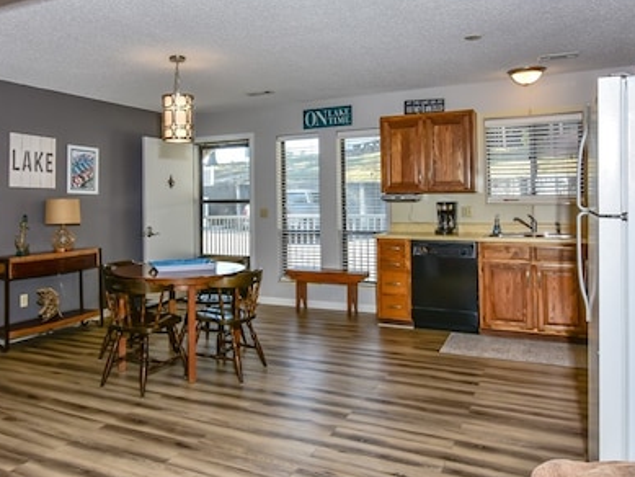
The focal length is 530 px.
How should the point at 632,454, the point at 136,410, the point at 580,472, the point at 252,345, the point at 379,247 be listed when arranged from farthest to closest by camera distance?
the point at 379,247, the point at 252,345, the point at 136,410, the point at 632,454, the point at 580,472

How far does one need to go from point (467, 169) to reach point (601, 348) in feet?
11.5

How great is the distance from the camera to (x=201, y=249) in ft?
23.0

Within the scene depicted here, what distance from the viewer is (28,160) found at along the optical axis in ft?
15.7

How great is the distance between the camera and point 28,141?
189 inches

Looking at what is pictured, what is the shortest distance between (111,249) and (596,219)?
16.5ft

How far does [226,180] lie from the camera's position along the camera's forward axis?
6836mm

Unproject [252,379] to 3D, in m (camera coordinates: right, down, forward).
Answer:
(-0.48, 1.00, 3.78)

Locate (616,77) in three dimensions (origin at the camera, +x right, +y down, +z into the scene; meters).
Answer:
(1.08, -0.59, 2.02)

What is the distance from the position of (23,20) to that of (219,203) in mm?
3931

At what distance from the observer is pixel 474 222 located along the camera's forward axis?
569cm

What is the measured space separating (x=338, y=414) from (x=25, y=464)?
5.61 ft

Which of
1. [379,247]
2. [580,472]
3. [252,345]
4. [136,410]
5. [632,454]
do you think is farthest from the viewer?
[379,247]

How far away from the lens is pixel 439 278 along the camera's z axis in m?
5.26

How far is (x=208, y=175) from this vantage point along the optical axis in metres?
6.95

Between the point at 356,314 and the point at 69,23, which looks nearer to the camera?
the point at 69,23

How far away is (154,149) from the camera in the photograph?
19.6 ft

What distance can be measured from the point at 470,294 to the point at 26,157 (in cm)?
444

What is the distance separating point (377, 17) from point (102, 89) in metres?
3.09

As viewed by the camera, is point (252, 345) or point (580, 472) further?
point (252, 345)

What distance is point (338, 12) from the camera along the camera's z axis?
126 inches

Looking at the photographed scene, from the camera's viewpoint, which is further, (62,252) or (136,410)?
(62,252)

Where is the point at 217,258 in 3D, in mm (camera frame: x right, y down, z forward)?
(-956, 188, 4930)
